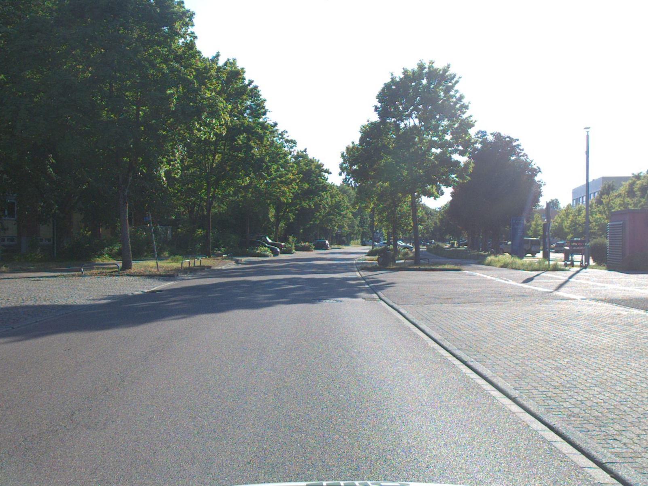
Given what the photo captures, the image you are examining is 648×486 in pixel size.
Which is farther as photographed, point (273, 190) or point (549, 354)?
point (273, 190)

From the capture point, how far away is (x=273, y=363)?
824 centimetres

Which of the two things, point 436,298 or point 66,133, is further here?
point 66,133

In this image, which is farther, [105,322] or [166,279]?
[166,279]

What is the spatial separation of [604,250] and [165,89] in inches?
1044

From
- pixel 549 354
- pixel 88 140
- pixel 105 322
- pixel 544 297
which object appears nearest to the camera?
pixel 549 354

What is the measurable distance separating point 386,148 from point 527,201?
90.8 ft

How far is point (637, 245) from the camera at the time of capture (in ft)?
109

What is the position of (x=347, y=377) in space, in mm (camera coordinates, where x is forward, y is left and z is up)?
(7454, -265, -1460)

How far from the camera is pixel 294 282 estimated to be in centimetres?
2477

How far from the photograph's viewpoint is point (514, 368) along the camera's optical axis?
318 inches

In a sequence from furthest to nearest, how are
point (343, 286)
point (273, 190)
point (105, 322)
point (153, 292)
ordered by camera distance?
point (273, 190) > point (343, 286) > point (153, 292) > point (105, 322)

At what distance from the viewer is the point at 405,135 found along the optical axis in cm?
3309

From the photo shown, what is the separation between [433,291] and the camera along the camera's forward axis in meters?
19.9

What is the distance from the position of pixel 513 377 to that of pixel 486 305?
8.57 meters

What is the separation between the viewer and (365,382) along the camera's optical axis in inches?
282

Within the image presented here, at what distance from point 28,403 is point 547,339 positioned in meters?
7.53

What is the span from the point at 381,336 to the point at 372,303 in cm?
612

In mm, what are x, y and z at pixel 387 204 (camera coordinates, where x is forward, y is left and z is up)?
(50454, -4887, 2858)

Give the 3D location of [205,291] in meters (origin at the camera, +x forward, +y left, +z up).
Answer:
(20.56, 3.72, -1.45)

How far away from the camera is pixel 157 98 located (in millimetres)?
24144

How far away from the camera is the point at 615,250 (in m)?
35.4

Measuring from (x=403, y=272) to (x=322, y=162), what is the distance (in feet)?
149
